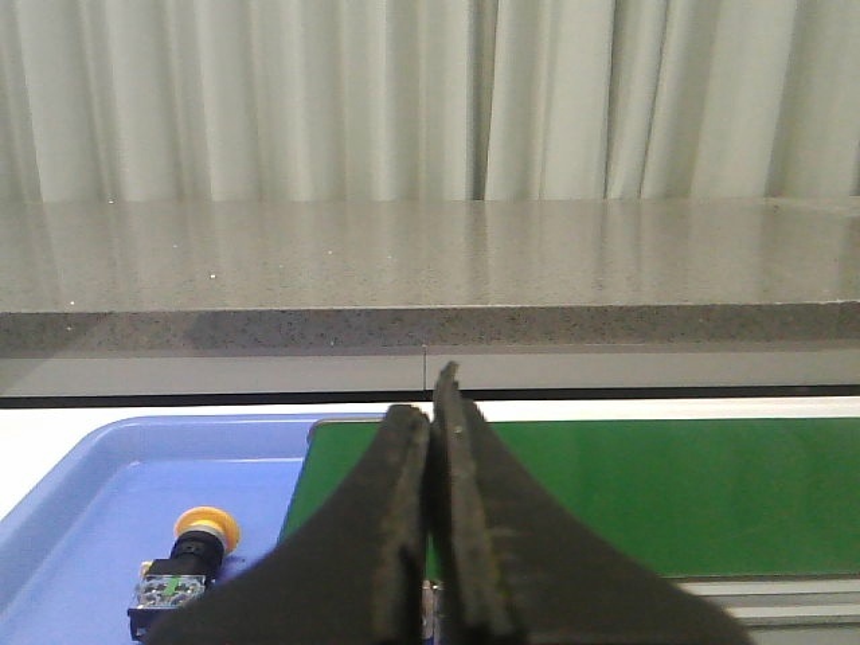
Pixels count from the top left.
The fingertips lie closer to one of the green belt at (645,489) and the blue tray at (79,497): the green belt.
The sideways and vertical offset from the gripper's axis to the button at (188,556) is 0.13 m to the left and 0.19 m down.
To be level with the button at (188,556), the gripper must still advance 0.20 m.
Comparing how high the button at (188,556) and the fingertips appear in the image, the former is lower.
